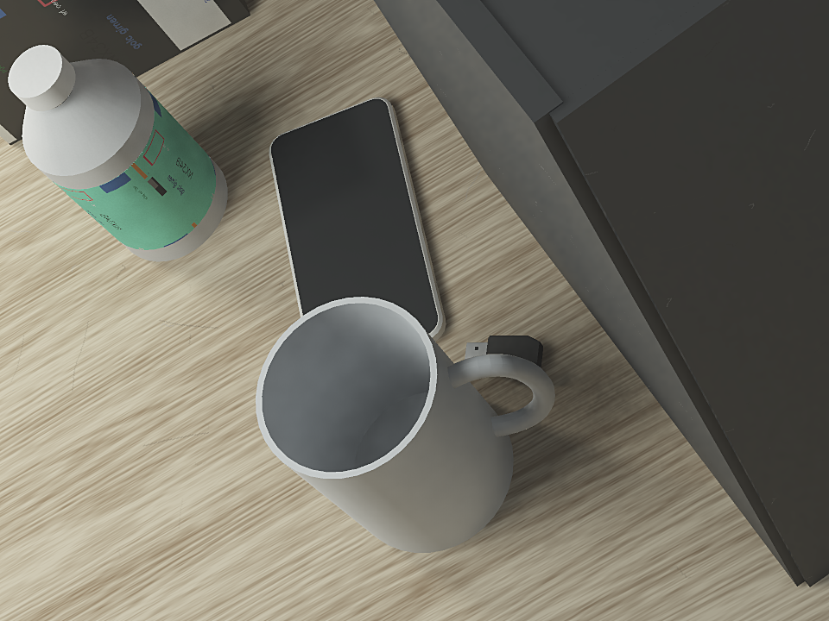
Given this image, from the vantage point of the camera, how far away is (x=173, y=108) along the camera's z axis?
38.89 inches

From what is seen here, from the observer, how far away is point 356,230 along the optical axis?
2.950 ft

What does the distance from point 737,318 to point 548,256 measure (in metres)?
0.34

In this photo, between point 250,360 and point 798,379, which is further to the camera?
point 250,360

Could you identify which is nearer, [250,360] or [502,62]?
[502,62]

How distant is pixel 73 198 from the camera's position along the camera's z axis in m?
0.89

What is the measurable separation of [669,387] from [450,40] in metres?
0.20

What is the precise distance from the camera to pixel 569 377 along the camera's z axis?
32.72 inches

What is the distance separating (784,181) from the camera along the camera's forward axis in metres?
0.47

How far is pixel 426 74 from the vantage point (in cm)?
76.7

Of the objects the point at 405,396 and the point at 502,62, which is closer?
the point at 502,62

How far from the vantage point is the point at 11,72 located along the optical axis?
2.755 ft

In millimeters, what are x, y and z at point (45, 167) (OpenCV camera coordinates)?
(-186, -72, 864)

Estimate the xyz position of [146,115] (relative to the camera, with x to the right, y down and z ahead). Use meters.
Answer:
(-0.136, -0.099, 0.867)

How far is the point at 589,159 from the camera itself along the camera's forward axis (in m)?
0.42

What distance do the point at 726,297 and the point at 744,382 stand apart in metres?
0.06

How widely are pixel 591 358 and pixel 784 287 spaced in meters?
0.31

